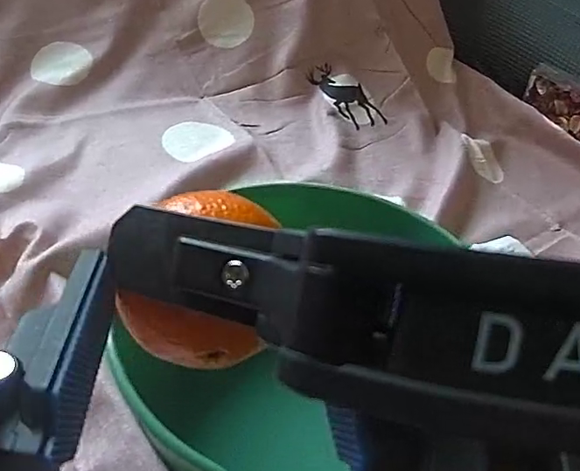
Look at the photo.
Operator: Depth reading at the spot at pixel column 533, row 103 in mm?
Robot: 626 millimetres.
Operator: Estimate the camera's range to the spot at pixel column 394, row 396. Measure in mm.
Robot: 52 millimetres.
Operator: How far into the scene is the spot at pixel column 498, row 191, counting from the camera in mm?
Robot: 536 millimetres.
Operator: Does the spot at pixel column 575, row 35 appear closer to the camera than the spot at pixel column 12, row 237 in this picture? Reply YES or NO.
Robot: NO.
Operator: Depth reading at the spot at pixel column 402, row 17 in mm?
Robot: 647 millimetres.
